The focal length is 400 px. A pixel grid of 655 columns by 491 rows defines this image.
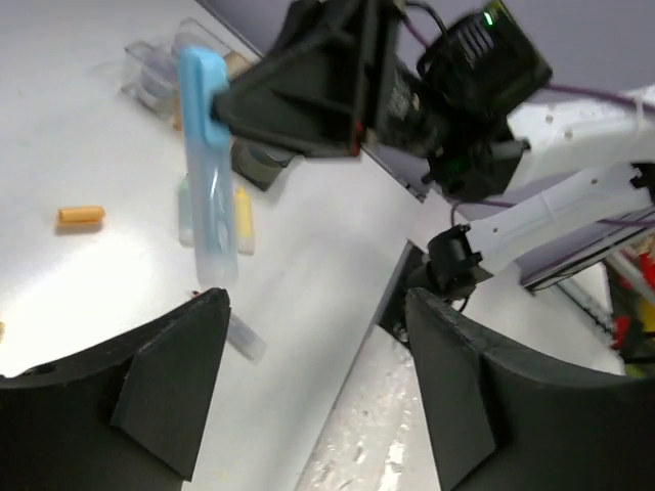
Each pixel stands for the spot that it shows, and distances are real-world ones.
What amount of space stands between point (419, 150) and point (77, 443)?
0.294m

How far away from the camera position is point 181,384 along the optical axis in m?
0.109

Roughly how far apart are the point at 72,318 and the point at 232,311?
0.519 feet

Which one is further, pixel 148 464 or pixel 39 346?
pixel 39 346

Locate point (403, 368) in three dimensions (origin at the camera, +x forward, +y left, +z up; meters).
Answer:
(0.556, -0.102, -0.163)

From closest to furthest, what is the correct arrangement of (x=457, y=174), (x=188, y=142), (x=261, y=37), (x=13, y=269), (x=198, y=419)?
1. (x=198, y=419)
2. (x=188, y=142)
3. (x=457, y=174)
4. (x=13, y=269)
5. (x=261, y=37)

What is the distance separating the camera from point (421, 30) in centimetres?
67.0

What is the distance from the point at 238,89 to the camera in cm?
19.5

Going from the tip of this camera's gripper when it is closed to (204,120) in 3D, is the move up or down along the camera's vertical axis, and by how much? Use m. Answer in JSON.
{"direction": "up", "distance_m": 0.078}

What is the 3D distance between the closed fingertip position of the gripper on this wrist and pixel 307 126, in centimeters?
11.4

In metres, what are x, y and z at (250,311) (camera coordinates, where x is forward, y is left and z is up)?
(0.473, 0.095, -0.071)

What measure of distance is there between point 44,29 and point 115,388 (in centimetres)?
63.3

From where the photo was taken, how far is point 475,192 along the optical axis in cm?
34.2

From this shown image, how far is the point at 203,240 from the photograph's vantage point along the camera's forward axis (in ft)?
0.666

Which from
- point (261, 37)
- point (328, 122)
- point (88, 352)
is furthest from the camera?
point (261, 37)

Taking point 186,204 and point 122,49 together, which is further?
point 122,49

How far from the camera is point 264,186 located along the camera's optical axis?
577 millimetres

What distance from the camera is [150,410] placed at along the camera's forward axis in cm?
9.1

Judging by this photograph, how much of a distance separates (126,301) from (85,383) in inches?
14.70

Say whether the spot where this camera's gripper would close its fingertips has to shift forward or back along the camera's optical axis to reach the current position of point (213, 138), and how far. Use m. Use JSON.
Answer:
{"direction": "forward", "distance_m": 0.043}

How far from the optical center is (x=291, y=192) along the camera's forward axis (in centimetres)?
61.3

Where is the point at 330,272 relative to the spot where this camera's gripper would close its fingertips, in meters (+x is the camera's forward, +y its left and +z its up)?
(0.425, -0.005, -0.014)

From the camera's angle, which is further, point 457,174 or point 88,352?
point 457,174

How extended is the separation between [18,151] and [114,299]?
0.627ft

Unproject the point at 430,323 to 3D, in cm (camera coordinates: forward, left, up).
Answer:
(11.7, -2.9, -2.1)

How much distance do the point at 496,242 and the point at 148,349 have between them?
48.9 centimetres

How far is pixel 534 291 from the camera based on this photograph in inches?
33.31
